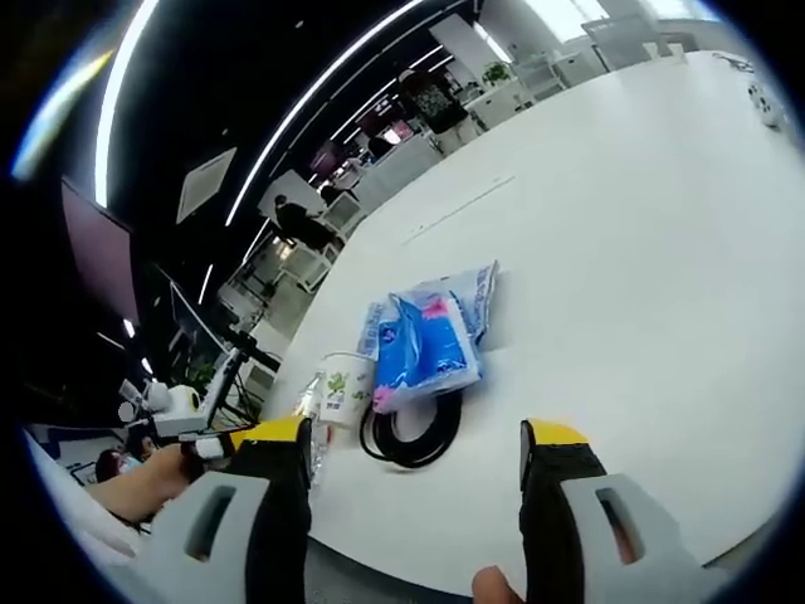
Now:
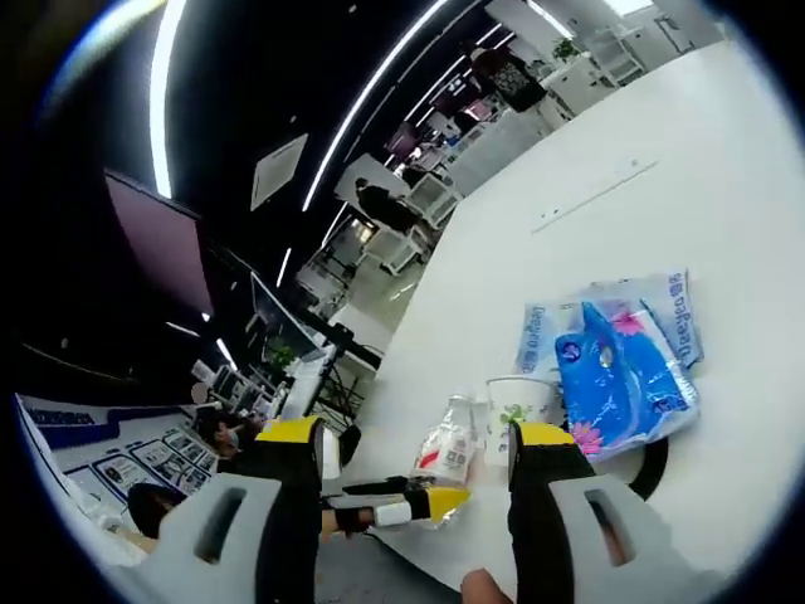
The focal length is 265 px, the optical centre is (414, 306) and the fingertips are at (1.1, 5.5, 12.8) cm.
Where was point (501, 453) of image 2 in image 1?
[329, 410]
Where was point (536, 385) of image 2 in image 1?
[356, 359]
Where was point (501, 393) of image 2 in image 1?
[331, 365]
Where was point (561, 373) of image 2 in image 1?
[379, 351]
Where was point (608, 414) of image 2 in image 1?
[401, 378]
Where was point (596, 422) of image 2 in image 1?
[392, 384]
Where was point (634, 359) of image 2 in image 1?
[433, 336]
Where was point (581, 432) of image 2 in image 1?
[381, 391]
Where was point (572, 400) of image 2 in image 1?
[382, 370]
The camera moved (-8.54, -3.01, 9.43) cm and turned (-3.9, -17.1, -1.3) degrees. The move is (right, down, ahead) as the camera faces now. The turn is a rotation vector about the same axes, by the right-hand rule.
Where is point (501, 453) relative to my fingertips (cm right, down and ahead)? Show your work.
Same point in image 1: (329, 410)
Lens distortion: too large to triangulate
Estimated depth ≈ 18.9 cm
Right of the camera ≈ 7.2 cm
Down from the camera ≈ 12.4 cm
Offset = (right, down, depth) - fingertips = (7.2, 12.4, 18.9) - (1.1, 5.5, 12.8) = (6.1, 6.9, 6.1) cm
If I closed now, would that point be between the fingertips? no
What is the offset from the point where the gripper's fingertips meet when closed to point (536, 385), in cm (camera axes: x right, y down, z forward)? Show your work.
Same point in image 1: (356, 359)
Lens distortion: too large to triangulate
Estimated depth ≈ 20.5 cm
Right of the camera ≈ 10.5 cm
Down from the camera ≈ 6.9 cm
Offset = (right, down, depth) - fingertips = (10.5, 6.9, 20.5) - (1.1, 5.5, 12.8) = (9.4, 1.4, 7.7) cm
If I closed now, would that point be between the fingertips? no
